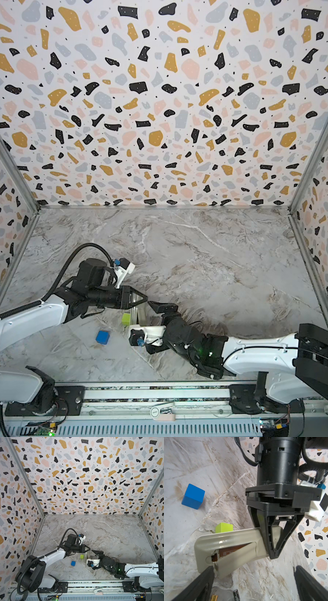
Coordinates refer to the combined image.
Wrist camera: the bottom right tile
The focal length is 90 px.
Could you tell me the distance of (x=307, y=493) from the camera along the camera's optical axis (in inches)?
3.54

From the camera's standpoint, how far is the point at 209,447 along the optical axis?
1.026ft

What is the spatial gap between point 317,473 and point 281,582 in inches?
12.37

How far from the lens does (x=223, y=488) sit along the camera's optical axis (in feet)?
0.93

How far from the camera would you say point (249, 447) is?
56.8 cm

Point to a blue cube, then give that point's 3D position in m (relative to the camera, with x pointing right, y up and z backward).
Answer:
(193,496), at (-0.097, 0.039, -0.184)

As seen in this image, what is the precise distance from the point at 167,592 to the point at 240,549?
0.12m

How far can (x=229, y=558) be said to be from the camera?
12.4 cm

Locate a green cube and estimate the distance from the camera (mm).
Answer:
(223, 528), 201 mm

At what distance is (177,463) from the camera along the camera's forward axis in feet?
0.73

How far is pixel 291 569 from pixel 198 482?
1.435 ft

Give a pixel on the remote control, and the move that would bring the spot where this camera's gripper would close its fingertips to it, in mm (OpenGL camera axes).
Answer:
(239,536), offset (-17, 27, -34)

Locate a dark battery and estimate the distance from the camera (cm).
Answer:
(236, 594), 18.9 cm

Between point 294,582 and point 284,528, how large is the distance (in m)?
0.34

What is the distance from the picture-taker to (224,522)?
9.60 inches

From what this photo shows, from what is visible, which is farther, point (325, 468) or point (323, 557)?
point (323, 557)

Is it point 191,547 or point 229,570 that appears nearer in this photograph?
point 229,570

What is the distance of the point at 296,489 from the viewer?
8.5 centimetres

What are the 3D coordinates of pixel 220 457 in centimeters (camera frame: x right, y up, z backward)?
(-8.9, 20.3, -33.2)

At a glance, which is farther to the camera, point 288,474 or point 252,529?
point 252,529

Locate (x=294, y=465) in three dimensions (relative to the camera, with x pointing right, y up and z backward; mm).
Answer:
(58, 60, -105)
